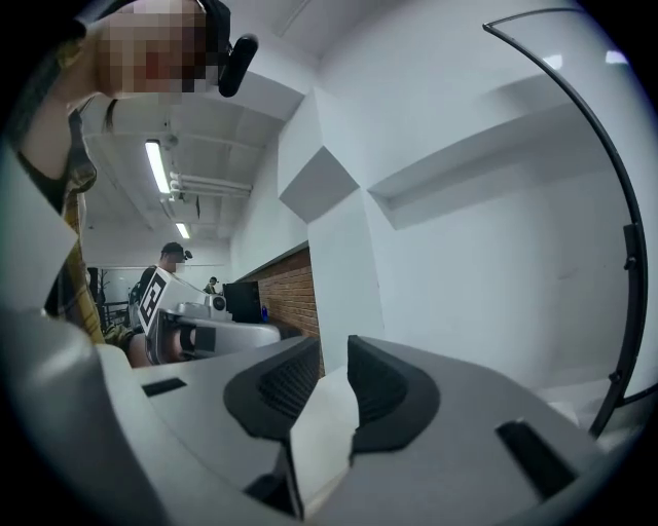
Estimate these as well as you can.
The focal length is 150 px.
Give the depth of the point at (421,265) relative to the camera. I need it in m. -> 0.542 m
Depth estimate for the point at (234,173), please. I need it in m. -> 2.098 m
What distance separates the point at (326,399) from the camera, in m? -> 0.403 m
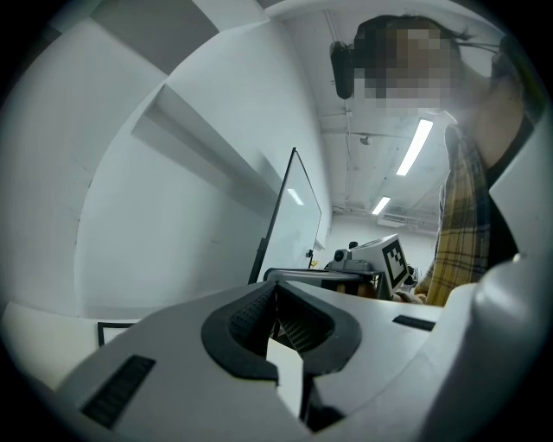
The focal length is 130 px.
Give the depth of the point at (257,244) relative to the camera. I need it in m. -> 1.039 m
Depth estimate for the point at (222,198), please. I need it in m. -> 0.685 m
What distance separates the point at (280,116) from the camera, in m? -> 0.800 m
